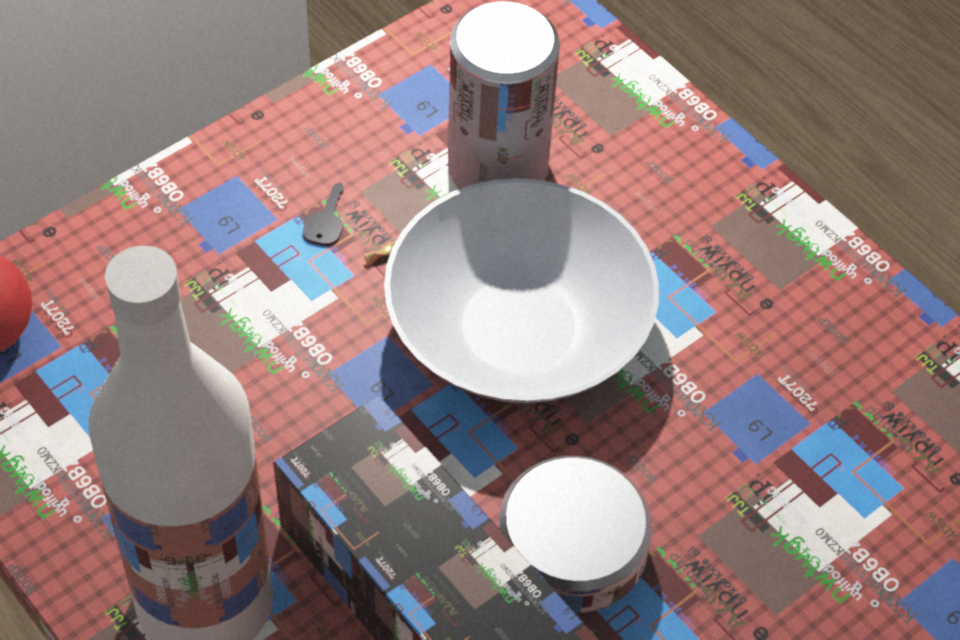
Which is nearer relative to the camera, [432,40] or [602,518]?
[602,518]

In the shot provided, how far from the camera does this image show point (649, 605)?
1.048 m

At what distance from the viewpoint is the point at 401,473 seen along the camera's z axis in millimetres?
1010

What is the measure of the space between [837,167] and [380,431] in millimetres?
1391

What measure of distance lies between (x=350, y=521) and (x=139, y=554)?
0.384 ft

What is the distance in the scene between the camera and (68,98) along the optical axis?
1.620 m

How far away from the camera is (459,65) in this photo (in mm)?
1121

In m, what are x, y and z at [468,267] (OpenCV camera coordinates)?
(-0.007, -0.033, 1.169)

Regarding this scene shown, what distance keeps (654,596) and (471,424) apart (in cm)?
15.1

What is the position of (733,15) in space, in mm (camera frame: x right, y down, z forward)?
(330, -396, 2446)

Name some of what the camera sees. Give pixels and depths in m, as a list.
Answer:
- can (501, 94): 1.121 m
- bottle (178, 467): 0.864 m

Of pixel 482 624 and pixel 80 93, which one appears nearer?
pixel 482 624

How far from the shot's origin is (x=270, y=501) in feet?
3.541

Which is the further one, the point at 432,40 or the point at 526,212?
the point at 432,40

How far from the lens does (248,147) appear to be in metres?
1.231

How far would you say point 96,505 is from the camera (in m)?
1.074

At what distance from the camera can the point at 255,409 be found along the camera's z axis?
111.5 centimetres

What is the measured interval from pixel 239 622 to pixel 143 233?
297 millimetres
